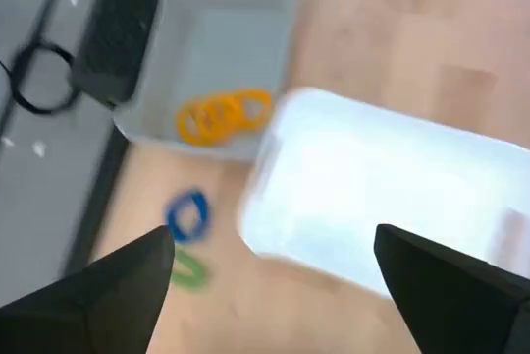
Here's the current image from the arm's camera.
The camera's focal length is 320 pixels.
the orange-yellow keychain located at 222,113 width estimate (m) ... 0.052
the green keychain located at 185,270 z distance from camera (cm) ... 31.7
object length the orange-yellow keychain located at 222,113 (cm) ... 10.4
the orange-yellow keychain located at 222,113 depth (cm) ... 33.5
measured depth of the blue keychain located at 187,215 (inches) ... 12.9
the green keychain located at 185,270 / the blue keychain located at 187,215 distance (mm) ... 55
